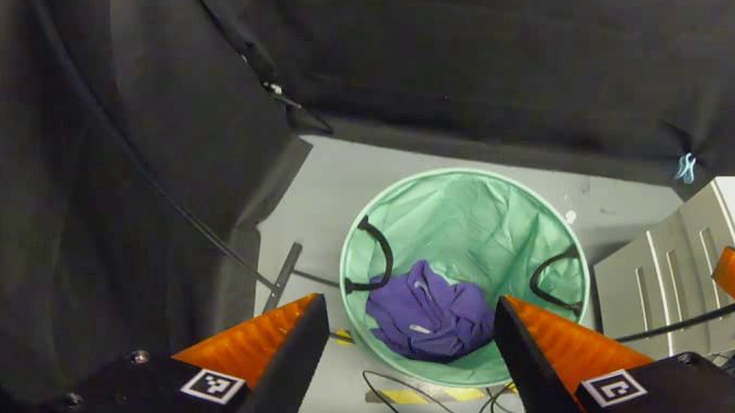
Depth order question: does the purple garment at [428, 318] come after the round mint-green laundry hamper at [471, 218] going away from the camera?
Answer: No
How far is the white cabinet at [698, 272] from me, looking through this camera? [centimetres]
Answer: 42.3 cm
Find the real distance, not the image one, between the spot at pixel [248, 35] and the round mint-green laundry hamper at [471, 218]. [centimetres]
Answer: 82.8 cm
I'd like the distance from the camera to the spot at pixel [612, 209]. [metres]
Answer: 1.063 m
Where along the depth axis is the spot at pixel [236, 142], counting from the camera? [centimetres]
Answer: 98.7 cm
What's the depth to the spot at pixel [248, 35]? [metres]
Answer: 0.845 m
